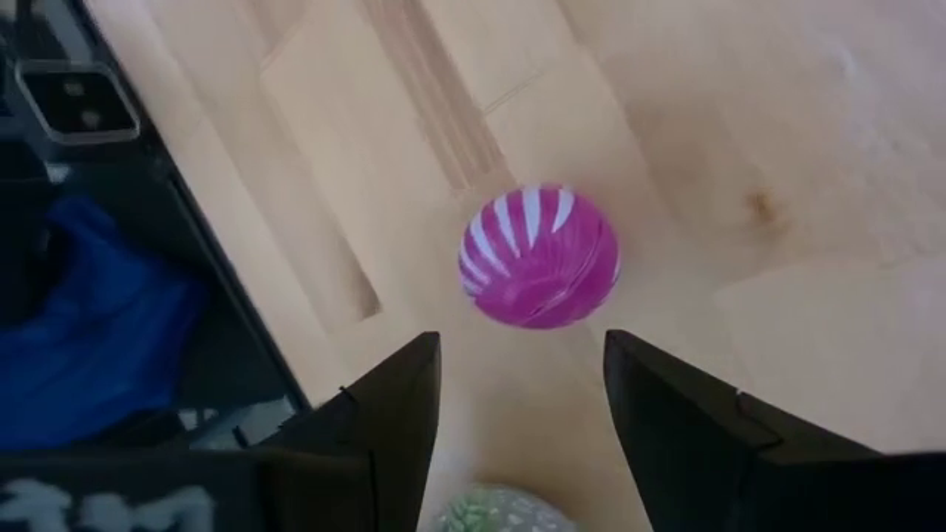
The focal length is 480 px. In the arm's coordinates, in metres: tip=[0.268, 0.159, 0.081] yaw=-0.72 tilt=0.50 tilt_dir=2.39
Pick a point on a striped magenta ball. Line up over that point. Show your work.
Striped magenta ball: at (540, 256)
Going straight down, the gripper lands at: (581, 285)
Offset right in the image ≈ -0.011 m
Offset up in the image ≈ 0.010 m
Image right, in the arm's axes = (cos(yaw), sin(yaw)) = (cos(-0.72), sin(-0.72)) = (0.752, -0.659)
Image up, in the arm's axes = (-sin(yaw), cos(yaw)) = (0.659, 0.752)
Move = offset right × image right + offset up × image up = -0.011 × (0.752, -0.659) + 0.010 × (0.659, 0.752) = (-0.002, 0.015) m
Goal = tip + move = (0.268, 0.159) + (-0.002, 0.015) = (0.266, 0.174) m
Distance to move = √((-0.002)² + 0.015²) = 0.015 m
Lined up already (within 0.02 m)? 0.015 < 0.02, so yes
